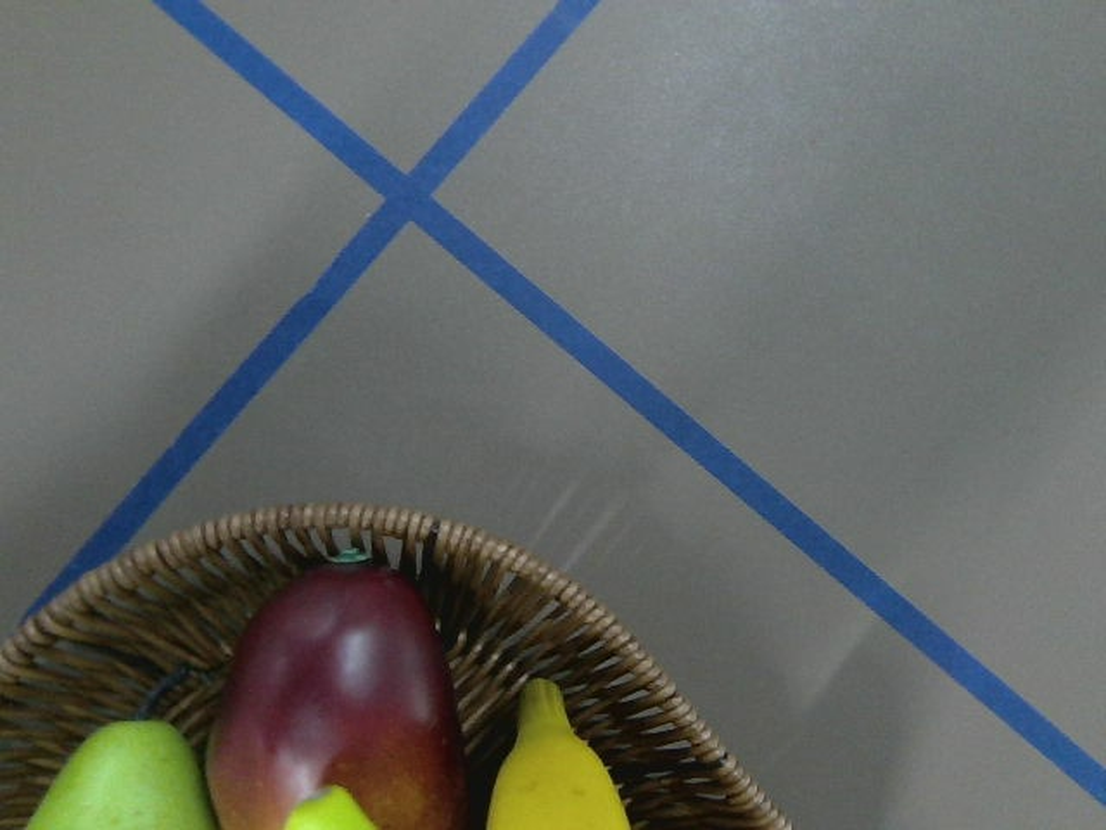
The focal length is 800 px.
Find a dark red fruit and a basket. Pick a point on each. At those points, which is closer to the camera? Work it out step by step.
Dark red fruit: pixel (348, 683), depth ≈ 20.0 cm
Basket: pixel (571, 632), depth ≈ 22.9 cm
Comparison: 20.0 < 22.9
Answer: dark red fruit
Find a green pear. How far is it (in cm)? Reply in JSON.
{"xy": [121, 780], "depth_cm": 20.3}
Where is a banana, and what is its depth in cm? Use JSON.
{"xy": [553, 780], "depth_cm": 18.9}
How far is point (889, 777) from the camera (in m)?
0.270
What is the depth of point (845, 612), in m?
0.269
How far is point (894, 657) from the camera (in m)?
0.270
